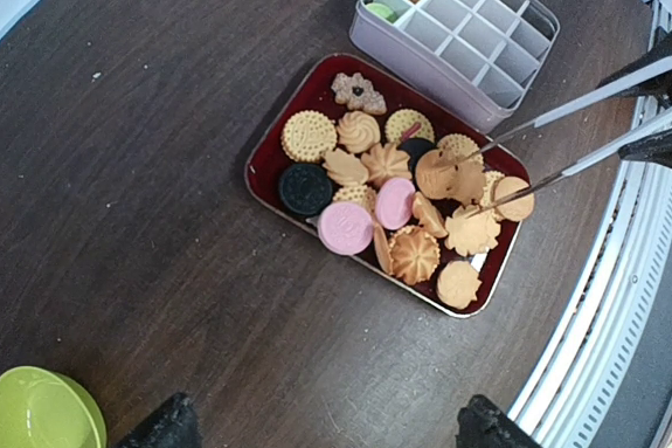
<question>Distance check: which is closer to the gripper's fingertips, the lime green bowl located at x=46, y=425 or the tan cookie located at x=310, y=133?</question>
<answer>The tan cookie.</answer>
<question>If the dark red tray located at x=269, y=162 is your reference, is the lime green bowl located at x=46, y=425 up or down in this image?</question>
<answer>Down.</answer>
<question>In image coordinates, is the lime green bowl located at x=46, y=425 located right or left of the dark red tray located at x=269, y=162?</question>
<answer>Left.</answer>
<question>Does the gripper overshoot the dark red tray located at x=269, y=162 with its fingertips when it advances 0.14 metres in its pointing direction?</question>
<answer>Nope.</answer>
